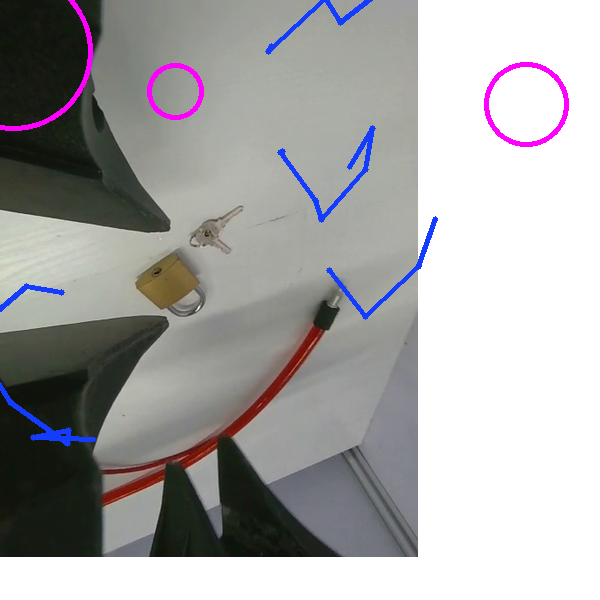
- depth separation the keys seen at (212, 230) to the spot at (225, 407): 163 millimeters.
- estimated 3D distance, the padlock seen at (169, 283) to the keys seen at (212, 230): 48 millimeters.
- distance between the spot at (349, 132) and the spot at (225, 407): 313 millimeters.
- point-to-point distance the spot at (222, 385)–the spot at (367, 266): 192 millimeters.
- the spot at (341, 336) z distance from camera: 383 millimeters.
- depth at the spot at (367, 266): 321 millimeters.
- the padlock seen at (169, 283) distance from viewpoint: 241 millimeters.
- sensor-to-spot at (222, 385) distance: 367 millimeters.
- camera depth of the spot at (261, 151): 214 millimeters.
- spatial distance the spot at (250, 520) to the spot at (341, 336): 217 millimeters.
